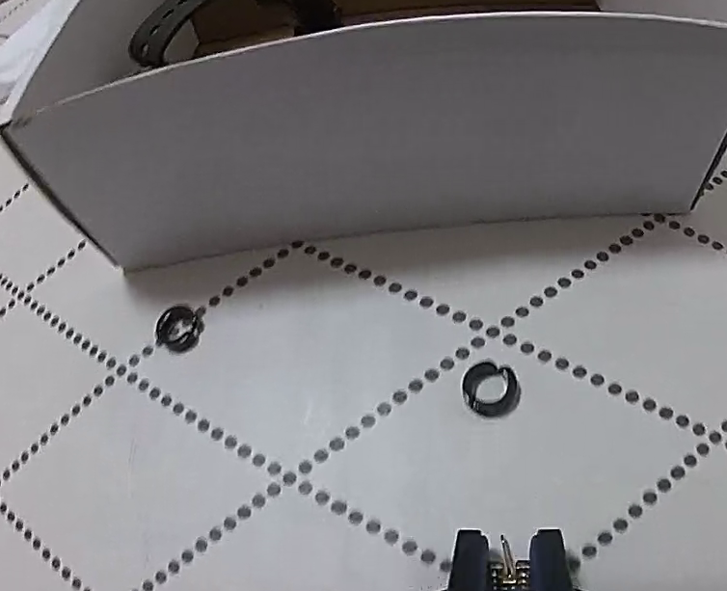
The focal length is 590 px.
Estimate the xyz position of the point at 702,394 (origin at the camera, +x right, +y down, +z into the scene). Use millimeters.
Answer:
(84, 23, 128)

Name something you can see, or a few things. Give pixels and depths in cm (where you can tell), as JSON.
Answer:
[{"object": "black watch", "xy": [228, 2]}, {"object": "white cardboard box", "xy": [383, 123], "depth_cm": 13.1}, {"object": "small gold earring", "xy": [507, 577], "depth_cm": 11.6}]

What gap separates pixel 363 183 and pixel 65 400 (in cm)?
10.7

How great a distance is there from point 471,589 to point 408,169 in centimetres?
9.8

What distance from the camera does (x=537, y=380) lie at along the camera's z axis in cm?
13.8

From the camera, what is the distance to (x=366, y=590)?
121 mm

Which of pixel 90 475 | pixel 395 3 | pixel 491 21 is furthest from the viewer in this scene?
pixel 395 3

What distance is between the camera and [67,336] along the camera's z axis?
0.174 m

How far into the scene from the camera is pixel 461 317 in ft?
0.493

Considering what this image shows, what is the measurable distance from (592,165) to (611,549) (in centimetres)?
9.5

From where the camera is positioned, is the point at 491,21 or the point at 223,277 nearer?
the point at 491,21

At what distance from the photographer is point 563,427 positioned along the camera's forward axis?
0.131 metres

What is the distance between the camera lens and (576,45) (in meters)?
0.108

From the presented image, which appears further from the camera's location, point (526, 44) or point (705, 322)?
point (705, 322)

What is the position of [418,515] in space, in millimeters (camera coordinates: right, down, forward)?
(12, 50, 127)

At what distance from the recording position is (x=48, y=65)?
134mm

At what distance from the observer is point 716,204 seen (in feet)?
0.510
